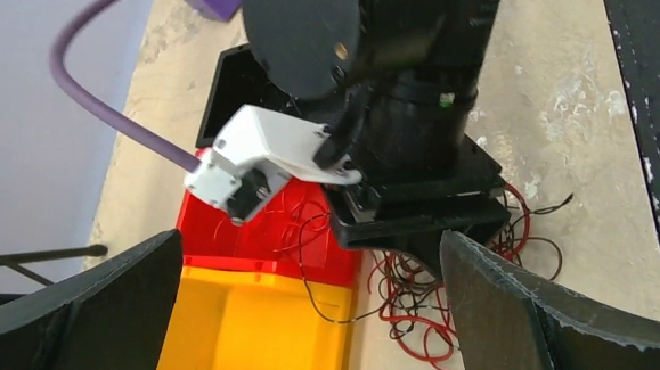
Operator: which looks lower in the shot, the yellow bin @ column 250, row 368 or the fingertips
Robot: the yellow bin @ column 250, row 368
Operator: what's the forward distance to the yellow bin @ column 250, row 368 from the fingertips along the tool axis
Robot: 6.1 centimeters
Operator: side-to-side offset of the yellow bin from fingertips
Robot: 7.2 centimeters to the left
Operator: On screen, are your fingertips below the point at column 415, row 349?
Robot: no
